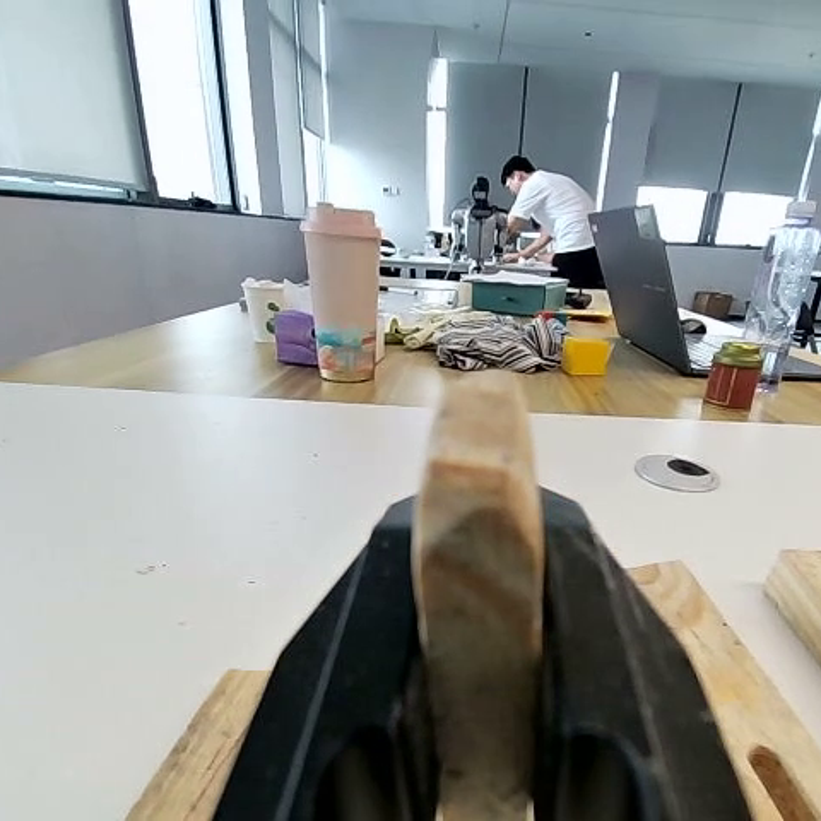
- the pink-lidded cup width estimate: 7 centimetres
- the pink-lidded cup major axis length: 17 centimetres
- the striped cloth depth (from camera): 64 centimetres
- depth to the pink-lidded cup: 50 centimetres
